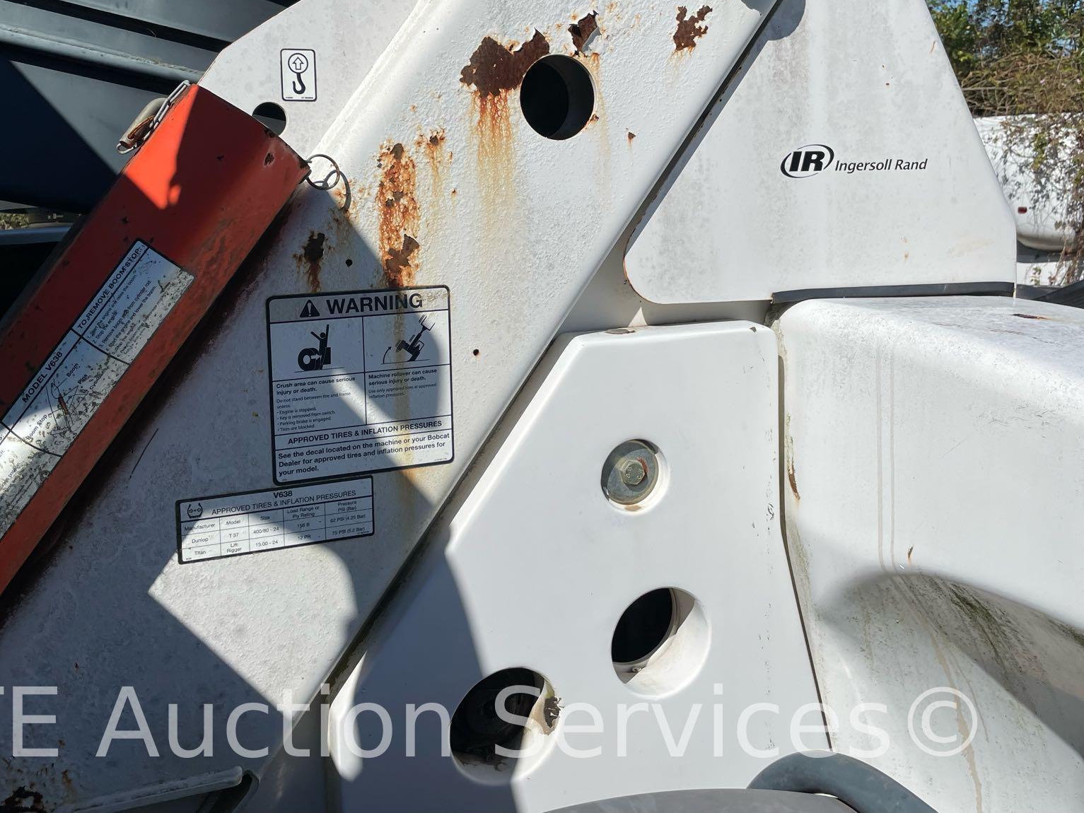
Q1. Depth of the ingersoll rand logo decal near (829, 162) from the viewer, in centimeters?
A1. around 105.0 centimeters

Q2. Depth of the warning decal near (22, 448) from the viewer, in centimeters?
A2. around 83.0 centimeters

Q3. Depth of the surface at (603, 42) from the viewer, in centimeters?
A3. around 97.1 centimeters

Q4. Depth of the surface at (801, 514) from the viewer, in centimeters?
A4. around 102.4 centimeters

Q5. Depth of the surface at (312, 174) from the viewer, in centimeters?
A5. around 89.8 centimeters

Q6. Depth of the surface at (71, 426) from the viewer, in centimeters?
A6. around 83.5 centimeters

